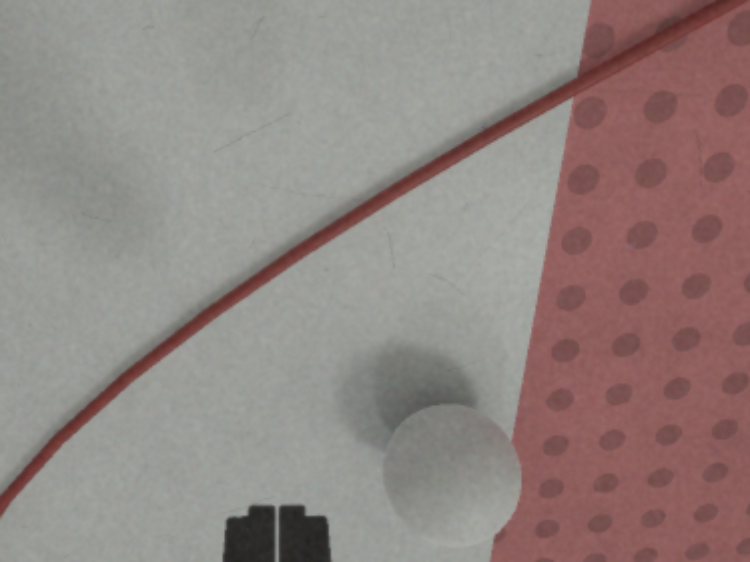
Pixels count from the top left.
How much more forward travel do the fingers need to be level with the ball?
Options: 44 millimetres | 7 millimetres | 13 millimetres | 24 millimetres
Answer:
44 millimetres
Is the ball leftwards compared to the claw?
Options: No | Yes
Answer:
No
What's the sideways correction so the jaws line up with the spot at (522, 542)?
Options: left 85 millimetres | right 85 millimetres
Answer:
right 85 millimetres
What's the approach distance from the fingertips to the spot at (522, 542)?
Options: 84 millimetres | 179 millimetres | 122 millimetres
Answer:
84 millimetres
